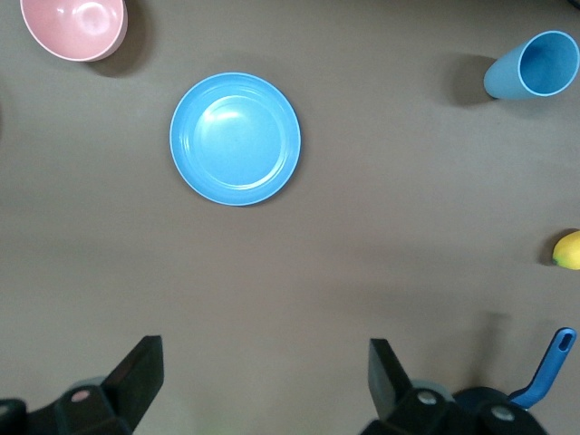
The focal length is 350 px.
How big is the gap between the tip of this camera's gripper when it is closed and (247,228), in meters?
0.427

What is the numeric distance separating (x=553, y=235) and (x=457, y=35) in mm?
368

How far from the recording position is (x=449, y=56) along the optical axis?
53.6 centimetres

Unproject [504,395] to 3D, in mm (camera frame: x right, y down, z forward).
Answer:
(387, 323, 634)

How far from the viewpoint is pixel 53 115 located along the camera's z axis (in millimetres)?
546

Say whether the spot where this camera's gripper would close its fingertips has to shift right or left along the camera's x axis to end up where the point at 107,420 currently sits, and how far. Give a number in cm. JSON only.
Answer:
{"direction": "left", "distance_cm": 3.8}

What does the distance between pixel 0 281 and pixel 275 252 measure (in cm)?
47.5

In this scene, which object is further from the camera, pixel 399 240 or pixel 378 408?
pixel 399 240

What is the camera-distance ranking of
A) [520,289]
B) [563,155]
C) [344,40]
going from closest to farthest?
[344,40] → [563,155] → [520,289]

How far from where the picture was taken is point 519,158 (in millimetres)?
566

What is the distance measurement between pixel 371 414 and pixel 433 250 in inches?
13.11

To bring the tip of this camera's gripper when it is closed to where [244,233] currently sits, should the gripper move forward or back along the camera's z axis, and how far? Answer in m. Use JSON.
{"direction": "forward", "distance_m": 0.421}

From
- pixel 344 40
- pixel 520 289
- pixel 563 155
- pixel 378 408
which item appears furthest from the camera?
pixel 520 289

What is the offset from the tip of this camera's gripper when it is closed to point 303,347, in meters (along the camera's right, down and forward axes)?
(0.030, 0.170, 0.462)

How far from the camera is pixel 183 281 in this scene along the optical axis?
1.968ft

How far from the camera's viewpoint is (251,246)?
589mm

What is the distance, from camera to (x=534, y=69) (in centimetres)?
51.0

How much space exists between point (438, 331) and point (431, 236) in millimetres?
175

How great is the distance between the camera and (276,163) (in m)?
0.555

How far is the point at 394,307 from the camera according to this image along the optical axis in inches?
24.14

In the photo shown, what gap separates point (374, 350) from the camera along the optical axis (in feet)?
0.451

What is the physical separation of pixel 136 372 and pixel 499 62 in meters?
0.587

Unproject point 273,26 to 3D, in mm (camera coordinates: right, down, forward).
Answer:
(-29, -290, 526)

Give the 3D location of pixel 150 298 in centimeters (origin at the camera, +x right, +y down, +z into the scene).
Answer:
(-24.5, 13.8, 60.5)

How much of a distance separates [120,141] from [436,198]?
51.9cm

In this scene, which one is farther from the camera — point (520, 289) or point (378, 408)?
point (520, 289)

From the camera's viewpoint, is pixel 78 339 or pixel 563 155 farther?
pixel 78 339
